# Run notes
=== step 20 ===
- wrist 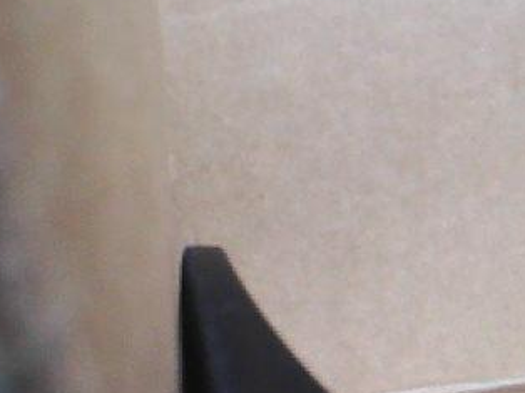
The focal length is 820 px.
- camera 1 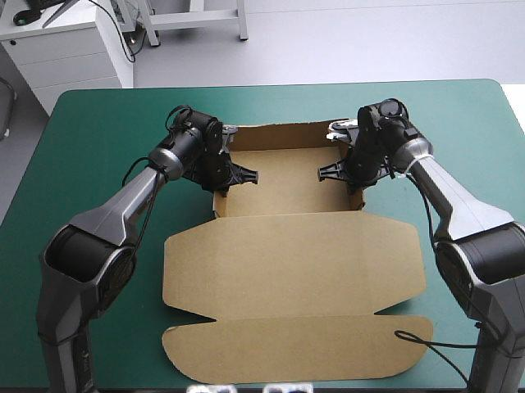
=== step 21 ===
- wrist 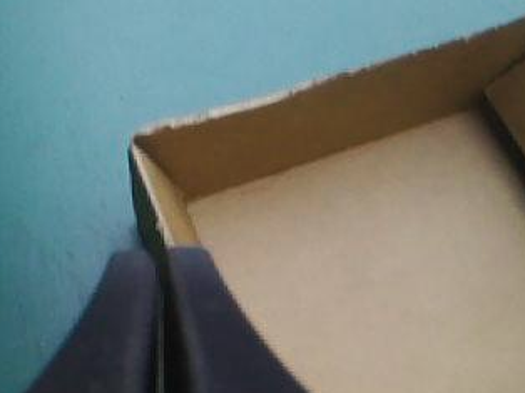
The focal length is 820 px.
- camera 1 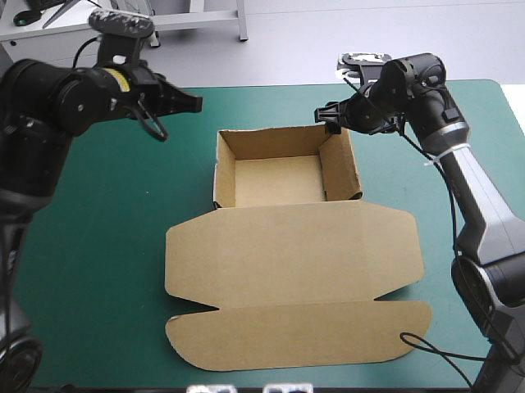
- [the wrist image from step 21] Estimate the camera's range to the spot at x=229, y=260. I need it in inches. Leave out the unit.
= 19.8
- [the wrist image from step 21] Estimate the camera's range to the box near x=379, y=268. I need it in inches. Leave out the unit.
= 20.1
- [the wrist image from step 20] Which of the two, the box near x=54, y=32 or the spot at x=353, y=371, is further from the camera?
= spot at x=353, y=371
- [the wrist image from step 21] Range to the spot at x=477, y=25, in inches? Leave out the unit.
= 23.0
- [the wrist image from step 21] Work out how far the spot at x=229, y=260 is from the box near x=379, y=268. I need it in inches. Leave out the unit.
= 3.4
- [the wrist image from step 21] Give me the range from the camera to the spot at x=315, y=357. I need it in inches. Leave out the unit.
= 19.2
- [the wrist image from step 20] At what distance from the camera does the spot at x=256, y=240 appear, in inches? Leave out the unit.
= 6.8
